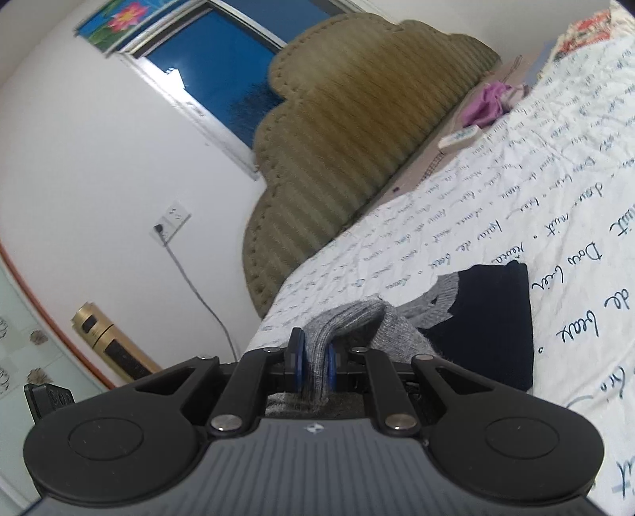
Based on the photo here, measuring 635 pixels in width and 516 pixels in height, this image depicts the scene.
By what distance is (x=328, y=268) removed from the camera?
30.83 inches

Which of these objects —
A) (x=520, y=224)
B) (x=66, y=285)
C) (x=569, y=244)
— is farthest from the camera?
(x=66, y=285)

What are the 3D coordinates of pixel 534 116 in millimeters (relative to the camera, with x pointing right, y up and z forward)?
(427, 294, 400)

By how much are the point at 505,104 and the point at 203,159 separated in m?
1.120

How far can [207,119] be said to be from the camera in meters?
1.106

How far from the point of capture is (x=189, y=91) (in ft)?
3.560

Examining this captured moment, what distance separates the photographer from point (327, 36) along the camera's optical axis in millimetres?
1106

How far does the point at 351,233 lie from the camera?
2.601 feet

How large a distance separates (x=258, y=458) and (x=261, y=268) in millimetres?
1076

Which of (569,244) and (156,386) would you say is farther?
(569,244)

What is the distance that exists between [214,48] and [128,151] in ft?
2.206

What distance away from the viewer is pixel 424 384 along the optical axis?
0.247ft

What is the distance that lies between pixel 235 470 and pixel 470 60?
6.679 ft

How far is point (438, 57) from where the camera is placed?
1.231 metres

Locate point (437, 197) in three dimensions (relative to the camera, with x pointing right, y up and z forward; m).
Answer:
(0.241, 0.138, 0.537)

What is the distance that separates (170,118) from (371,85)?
90.8 cm

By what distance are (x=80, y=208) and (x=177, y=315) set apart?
2.143 ft

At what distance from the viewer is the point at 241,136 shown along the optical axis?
1145 millimetres

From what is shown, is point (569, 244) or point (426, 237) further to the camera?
point (426, 237)

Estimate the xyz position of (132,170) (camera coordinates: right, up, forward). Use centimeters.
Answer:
(-76.3, 40.6, 101.8)

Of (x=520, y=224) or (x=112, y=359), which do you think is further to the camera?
(x=112, y=359)

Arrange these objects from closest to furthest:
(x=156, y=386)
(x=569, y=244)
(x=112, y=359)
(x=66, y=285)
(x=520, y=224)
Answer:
1. (x=156, y=386)
2. (x=569, y=244)
3. (x=520, y=224)
4. (x=112, y=359)
5. (x=66, y=285)

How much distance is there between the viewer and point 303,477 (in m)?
0.041
